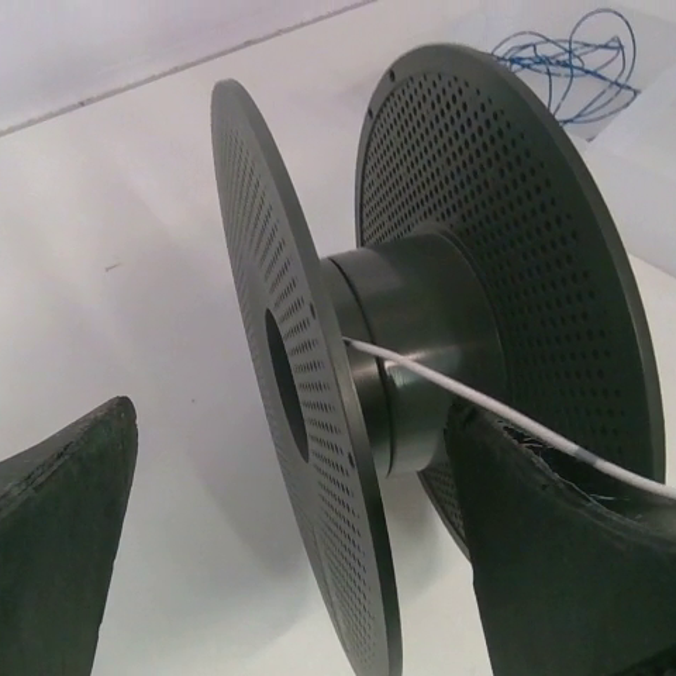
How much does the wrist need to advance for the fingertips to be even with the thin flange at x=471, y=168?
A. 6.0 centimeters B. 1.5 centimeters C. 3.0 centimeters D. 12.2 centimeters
A
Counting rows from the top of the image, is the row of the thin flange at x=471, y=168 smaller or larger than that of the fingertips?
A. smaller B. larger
A
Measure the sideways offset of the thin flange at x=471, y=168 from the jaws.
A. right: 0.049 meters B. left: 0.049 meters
A
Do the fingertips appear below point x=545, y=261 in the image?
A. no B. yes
B
